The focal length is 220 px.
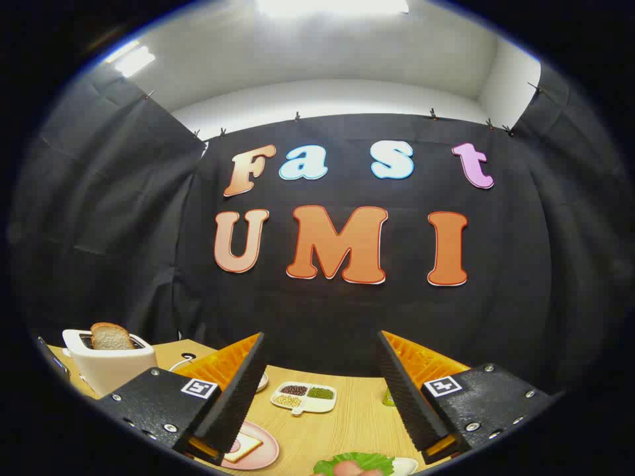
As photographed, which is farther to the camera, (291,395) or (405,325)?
(405,325)

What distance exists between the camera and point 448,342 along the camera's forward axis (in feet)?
1.937

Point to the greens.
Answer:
(327, 467)

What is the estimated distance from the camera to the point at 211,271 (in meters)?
1.014

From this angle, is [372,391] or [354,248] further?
[354,248]

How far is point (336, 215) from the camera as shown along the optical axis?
869 mm

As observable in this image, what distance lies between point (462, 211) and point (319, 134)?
837mm

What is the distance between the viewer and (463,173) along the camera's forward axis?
2.497ft

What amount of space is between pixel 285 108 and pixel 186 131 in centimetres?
74.6

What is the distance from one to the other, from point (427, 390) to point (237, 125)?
6.026 ft

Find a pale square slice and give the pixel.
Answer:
(243, 449)

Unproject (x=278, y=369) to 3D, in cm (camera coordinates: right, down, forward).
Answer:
(-14.0, 51.5, 61.1)

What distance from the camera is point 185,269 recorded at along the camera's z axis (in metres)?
1.055

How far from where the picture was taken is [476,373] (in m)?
0.056

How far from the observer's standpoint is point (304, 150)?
3.415 ft

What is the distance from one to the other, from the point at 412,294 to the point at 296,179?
2.483 ft

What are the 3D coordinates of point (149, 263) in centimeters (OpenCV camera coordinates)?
(-91.4, 14.5, 91.7)

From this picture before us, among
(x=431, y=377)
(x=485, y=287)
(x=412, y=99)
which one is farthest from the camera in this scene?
(x=412, y=99)

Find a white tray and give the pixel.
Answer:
[405, 467]

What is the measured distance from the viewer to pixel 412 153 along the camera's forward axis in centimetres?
86.6
